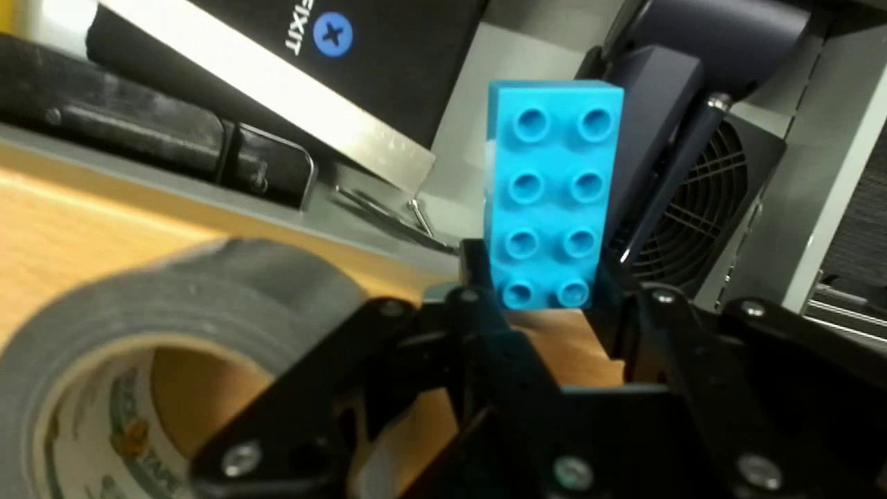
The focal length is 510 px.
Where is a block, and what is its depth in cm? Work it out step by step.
Position in the image: (552, 118)
Edge pixels: (547, 308), (556, 81)
Span in pixels = sqrt((556 - 547)^2 + (308 - 81)^2) = 227 px
True span: about 6.6 cm
Distance from the camera = focal length * true span / span in pixels = 510 * 6.6 / 227 = 14.8 cm
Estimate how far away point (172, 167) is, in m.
0.303
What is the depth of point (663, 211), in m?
0.293
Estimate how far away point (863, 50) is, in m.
0.271
